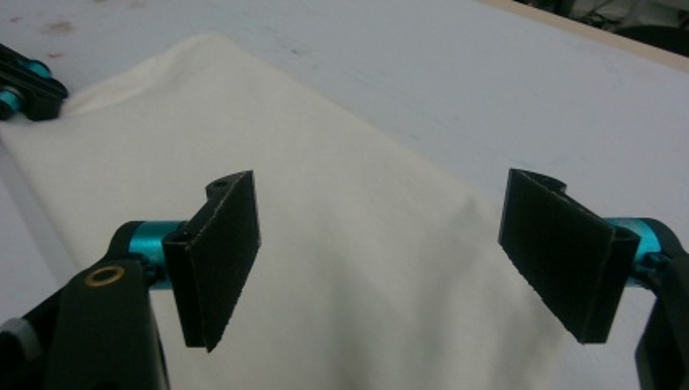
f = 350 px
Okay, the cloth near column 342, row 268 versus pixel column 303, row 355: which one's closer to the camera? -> pixel column 303, row 355
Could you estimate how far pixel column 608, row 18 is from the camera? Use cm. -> 138.5 centimetres
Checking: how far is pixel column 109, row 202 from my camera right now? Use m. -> 0.201 metres
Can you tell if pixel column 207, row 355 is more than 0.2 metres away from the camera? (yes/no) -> no
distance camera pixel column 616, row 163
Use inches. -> 9.0 inches
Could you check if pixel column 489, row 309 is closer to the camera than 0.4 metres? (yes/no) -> yes
